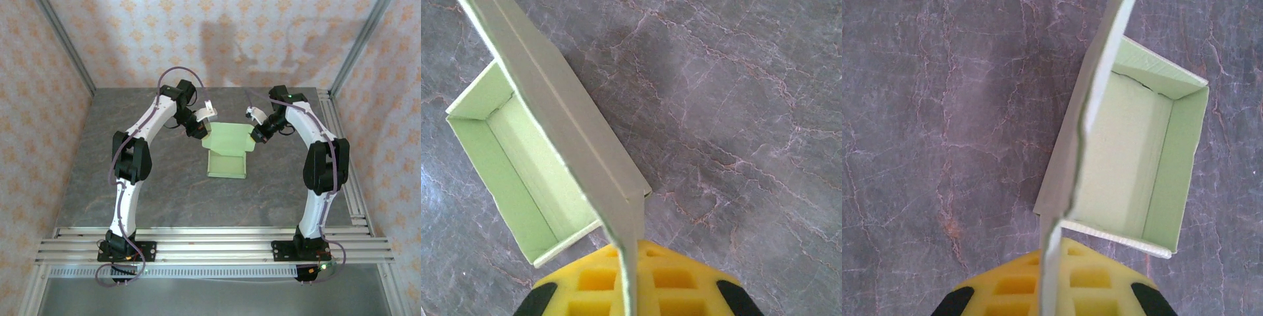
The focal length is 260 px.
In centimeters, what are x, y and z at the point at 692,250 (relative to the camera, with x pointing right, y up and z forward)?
(4.6, -7.4, 20.1)

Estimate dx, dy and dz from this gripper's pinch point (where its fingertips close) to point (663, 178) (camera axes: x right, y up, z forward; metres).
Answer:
(0.023, 0.017, 0.113)

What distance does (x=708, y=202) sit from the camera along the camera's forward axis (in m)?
0.197

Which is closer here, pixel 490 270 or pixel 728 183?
pixel 728 183

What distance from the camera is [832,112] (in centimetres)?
17.3

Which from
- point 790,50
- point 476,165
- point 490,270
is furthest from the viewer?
point 490,270

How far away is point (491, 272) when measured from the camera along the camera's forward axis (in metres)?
0.257

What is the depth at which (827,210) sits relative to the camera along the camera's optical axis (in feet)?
0.573

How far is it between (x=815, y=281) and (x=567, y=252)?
0.194 m

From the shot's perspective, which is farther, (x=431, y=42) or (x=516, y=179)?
(x=431, y=42)

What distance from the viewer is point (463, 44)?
0.265 m

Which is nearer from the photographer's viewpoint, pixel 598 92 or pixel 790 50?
pixel 790 50

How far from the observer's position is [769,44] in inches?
7.23

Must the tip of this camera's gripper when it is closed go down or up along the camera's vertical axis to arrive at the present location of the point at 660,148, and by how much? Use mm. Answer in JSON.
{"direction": "up", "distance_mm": 41}

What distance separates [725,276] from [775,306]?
16.1 cm

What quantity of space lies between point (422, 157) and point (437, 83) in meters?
0.084

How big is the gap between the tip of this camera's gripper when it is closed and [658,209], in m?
0.116

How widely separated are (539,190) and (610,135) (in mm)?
85

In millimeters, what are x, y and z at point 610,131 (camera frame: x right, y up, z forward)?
(-20, 20, 211)

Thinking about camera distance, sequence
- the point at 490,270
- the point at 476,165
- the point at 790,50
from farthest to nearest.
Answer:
the point at 490,270, the point at 476,165, the point at 790,50

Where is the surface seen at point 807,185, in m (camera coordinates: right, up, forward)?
(0.121, -0.021, 0.178)

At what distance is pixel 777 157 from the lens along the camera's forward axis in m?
0.183

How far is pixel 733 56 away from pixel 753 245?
141 mm

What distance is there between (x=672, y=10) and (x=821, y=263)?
8.47 inches

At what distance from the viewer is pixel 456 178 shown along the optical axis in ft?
0.883

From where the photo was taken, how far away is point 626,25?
0.702 feet

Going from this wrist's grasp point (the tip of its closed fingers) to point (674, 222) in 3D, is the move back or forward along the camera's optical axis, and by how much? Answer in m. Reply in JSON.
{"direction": "forward", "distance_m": 0.111}
